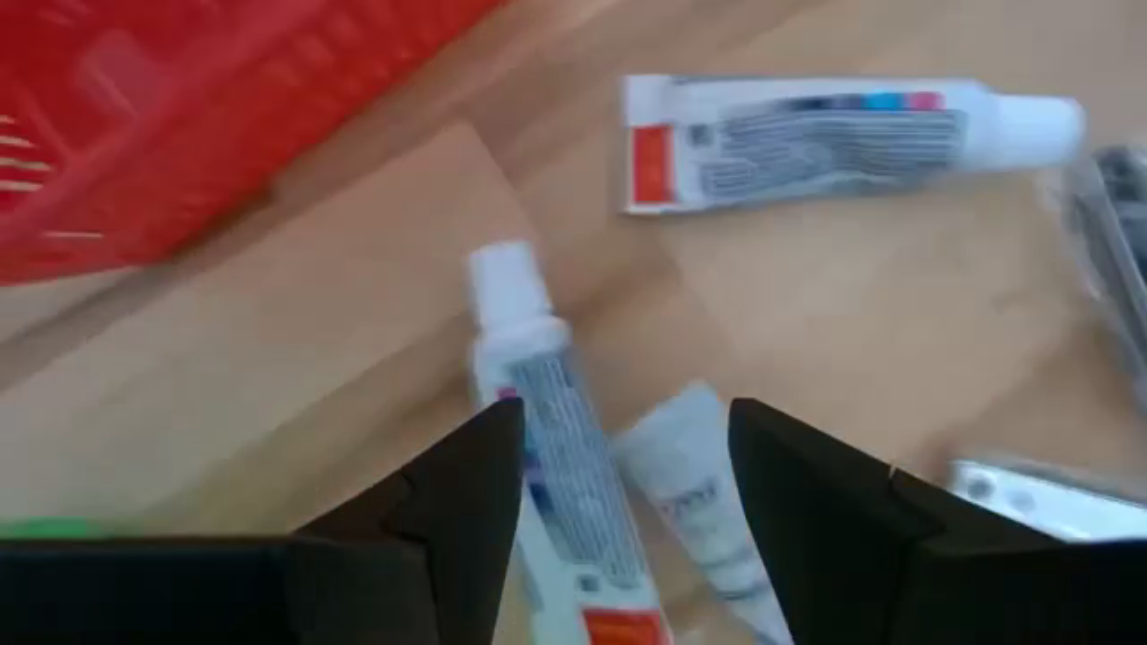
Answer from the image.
- will need to grip the white cap located at column 508, row 285, how wide is it
Answer in a sentence.
- The real width of the white cap located at column 508, row 285 is roughly 16 mm.
- Guess how far the small white-capped toothpaste tube located at column 739, row 140 is from the lens. Answer in a sentence.
- The distance between the lens and the small white-capped toothpaste tube located at column 739, row 140 is 137 mm.
- Estimate depth: the white cap located at column 508, row 285. Answer in a sentence.
- The camera's distance to the white cap located at column 508, row 285 comes out to 132 mm.
